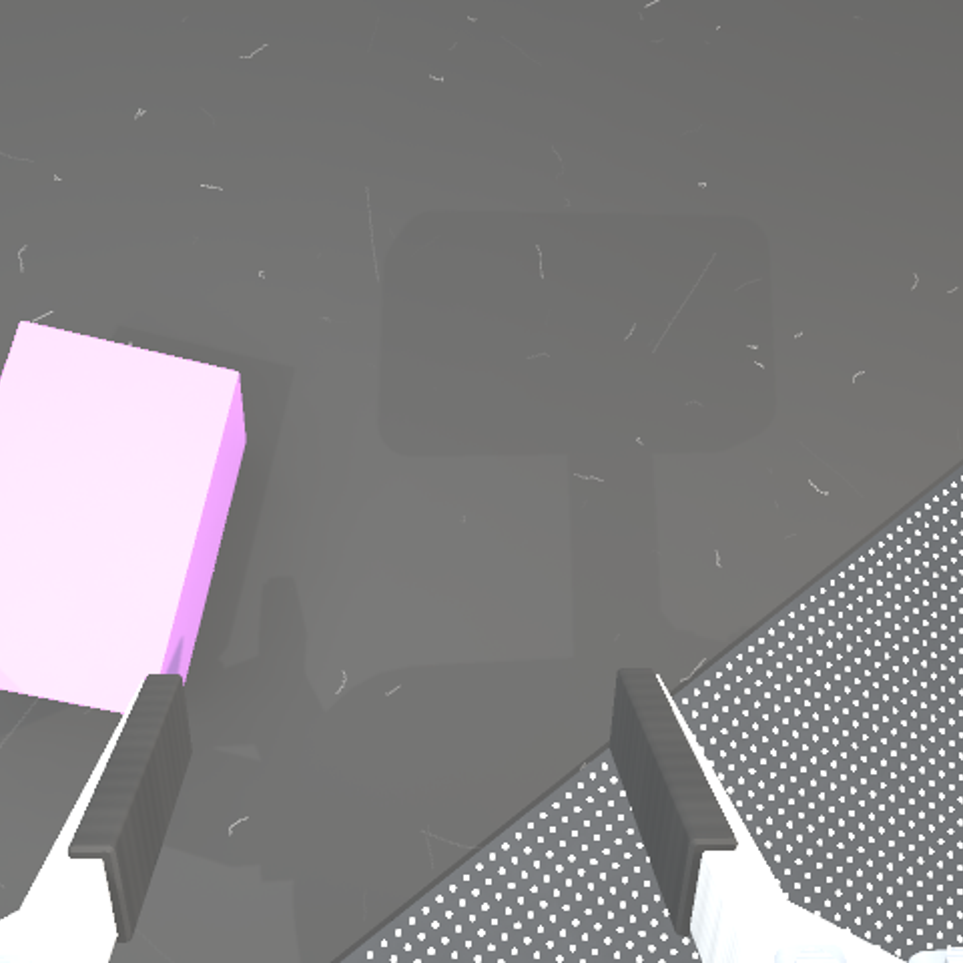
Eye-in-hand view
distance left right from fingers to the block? Left 6.1 centimeters.
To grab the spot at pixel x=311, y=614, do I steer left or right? Left.
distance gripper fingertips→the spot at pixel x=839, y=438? 18.2 centimeters.
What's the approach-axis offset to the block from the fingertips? 3.5 centimeters.
